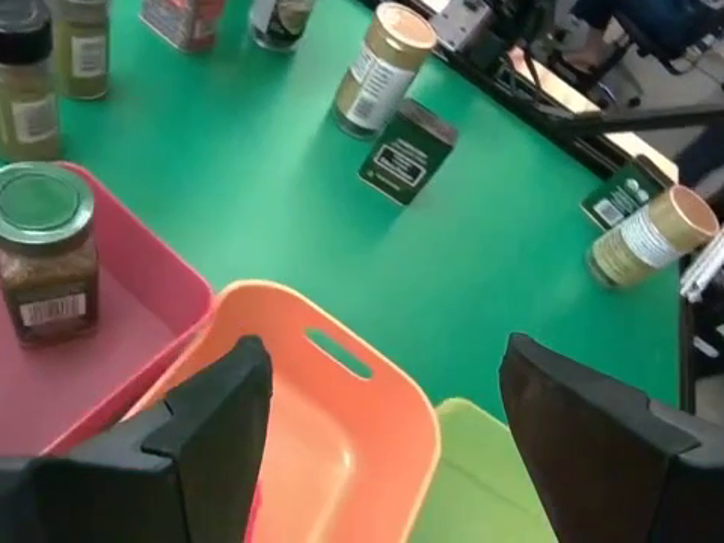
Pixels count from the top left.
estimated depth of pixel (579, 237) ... 57.3 centimetres
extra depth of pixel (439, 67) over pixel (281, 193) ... 22.7 centimetres
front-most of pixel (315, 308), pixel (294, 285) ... pixel (315, 308)
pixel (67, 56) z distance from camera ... 33.9 centimetres
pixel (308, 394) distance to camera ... 32.1 centimetres
